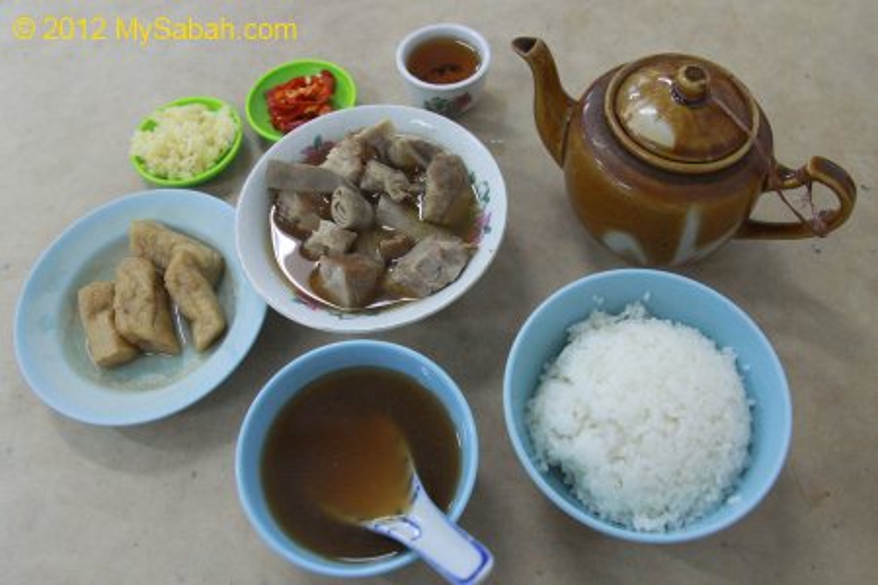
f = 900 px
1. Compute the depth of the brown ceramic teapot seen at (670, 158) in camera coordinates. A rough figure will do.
0.42 metres.
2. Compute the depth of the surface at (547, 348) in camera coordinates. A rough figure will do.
0.45 metres.
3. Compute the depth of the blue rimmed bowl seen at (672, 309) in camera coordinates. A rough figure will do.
0.45 metres.
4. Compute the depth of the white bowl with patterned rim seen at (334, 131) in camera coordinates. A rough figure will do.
0.53 metres.
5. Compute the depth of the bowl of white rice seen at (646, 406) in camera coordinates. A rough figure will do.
0.41 metres.
